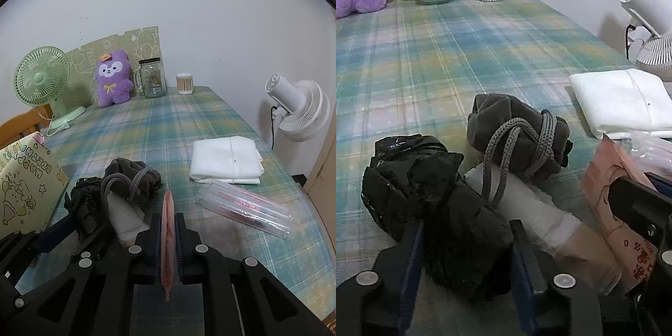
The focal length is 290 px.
In terms of distance to the camera, between the white rolled cloth at column 534, row 207 and the plaid tablecloth at column 421, row 60 the larger belongs to the plaid tablecloth.
The depth of the surface at column 426, row 296 is 12.1 cm.
Looking through the camera, the surface at column 613, row 2 is about 68.4 cm away.
In the comparison between the surface at column 455, row 69 and the surface at column 395, row 169, the closer to the camera is the surface at column 395, row 169.
The depth of the surface at column 591, row 26 is 72.5 cm.
